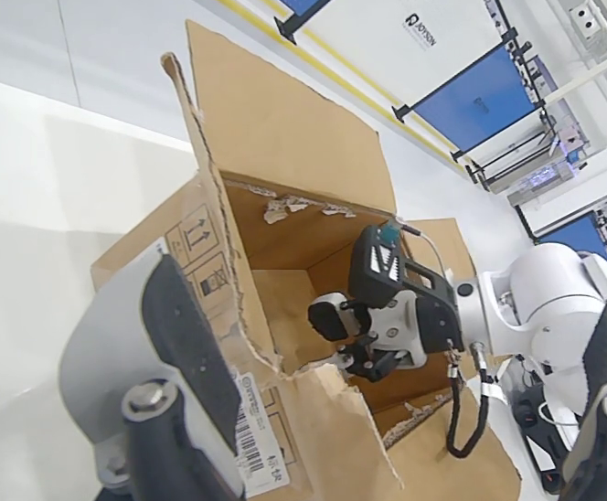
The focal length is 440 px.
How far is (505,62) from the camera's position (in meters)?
3.394

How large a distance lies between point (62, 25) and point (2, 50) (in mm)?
259

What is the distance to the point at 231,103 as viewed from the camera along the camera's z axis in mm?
376

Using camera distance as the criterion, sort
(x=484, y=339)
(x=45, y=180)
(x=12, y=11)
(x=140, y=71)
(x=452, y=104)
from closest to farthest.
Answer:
(x=484, y=339) → (x=45, y=180) → (x=12, y=11) → (x=140, y=71) → (x=452, y=104)

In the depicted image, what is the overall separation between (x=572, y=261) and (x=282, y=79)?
32.6 centimetres

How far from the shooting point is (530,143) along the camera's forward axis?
16.076 feet

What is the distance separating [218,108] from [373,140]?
26.4cm

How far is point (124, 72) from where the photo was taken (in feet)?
5.142

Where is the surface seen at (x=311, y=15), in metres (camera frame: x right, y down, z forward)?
(0.042, -1.358, 2.586)

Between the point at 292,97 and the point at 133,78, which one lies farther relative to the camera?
the point at 133,78

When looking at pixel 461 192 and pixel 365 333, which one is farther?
pixel 461 192

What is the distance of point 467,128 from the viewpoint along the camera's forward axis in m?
4.289

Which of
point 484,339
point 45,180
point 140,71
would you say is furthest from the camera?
point 140,71

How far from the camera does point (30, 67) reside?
1.310 metres

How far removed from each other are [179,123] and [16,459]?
1.471m

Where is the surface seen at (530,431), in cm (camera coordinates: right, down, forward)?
(137.2, 112.1, 241.7)

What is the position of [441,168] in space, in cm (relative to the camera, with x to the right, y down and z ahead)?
(135.9, -82.0, 419.9)

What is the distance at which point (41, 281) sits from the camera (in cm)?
38.6

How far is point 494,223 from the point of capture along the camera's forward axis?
194.34 inches

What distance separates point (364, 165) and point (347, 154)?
36 millimetres

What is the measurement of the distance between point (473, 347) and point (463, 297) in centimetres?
4.5

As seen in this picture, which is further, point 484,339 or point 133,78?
point 133,78

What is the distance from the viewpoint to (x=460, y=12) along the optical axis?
2.794 m
